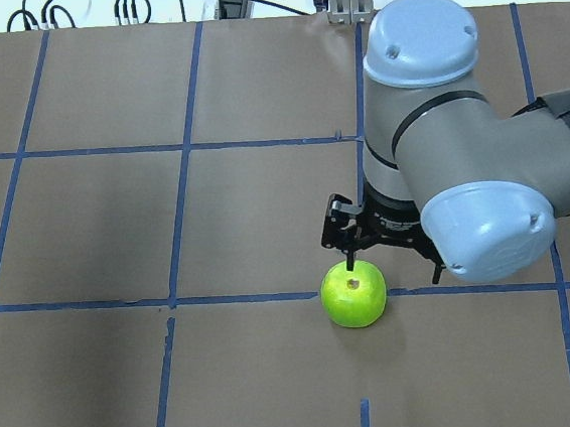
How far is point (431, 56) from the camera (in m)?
0.458
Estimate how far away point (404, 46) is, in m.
0.462
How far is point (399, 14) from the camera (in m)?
0.474
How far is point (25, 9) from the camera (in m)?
1.183
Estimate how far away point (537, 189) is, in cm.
44.2
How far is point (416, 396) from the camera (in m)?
0.827
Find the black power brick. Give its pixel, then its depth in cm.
(231, 7), 116.8 cm
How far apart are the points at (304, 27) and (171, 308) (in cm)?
49.4
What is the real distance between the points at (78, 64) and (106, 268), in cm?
36.7
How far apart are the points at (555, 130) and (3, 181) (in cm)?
82.0
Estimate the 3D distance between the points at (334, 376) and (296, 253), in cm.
17.4
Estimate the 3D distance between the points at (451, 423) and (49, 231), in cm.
58.8
